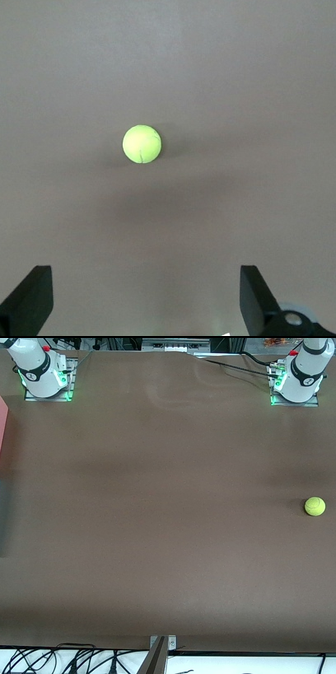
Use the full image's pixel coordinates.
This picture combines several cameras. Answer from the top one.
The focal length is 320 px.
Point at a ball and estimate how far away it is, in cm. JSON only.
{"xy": [142, 144], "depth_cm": 52.9}
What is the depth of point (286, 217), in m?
0.62
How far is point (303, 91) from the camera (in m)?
0.57
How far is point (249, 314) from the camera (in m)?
0.13
